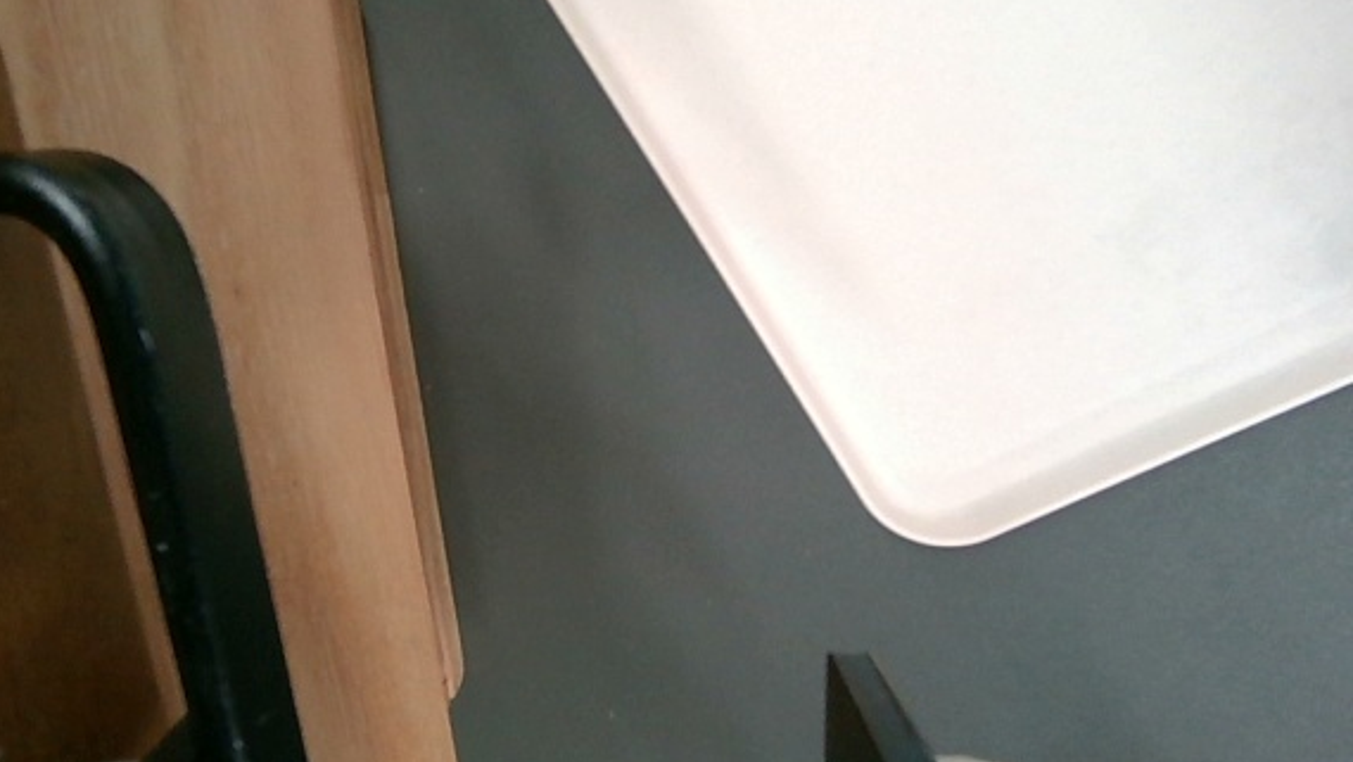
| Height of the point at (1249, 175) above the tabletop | 0.0 inches |
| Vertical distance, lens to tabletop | 14.0 inches |
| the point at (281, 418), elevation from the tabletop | 8.6 inches |
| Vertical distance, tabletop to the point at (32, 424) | 10.3 inches |
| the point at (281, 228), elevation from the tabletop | 8.1 inches |
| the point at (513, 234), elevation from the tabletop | 0.0 inches |
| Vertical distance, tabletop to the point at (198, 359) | 10.6 inches |
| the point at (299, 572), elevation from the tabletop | 8.8 inches |
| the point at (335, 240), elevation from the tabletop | 7.5 inches |
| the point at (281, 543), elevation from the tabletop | 8.9 inches |
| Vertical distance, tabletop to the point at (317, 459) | 8.3 inches |
